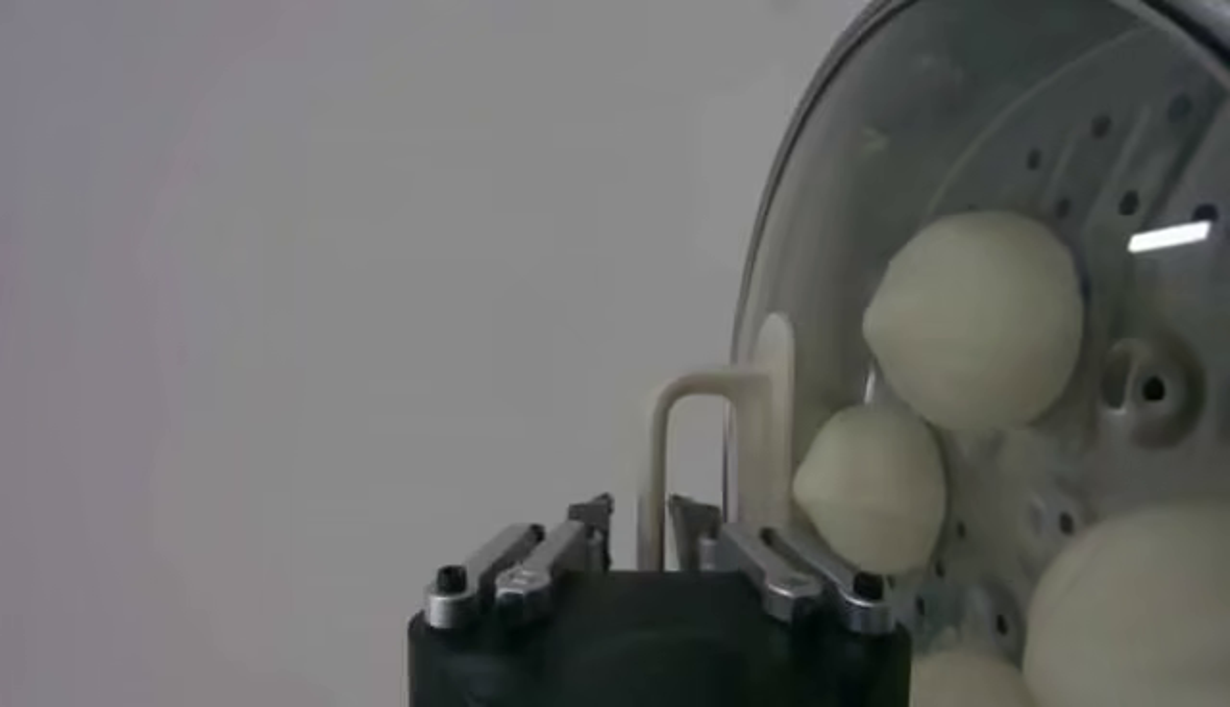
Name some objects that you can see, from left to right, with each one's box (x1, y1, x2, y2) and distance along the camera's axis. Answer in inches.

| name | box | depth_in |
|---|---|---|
| white steamed bun | [794, 405, 946, 574] | 10.1 |
| white steamed bun | [863, 211, 1084, 430] | 7.4 |
| white steamed bun | [1024, 503, 1230, 707] | 4.8 |

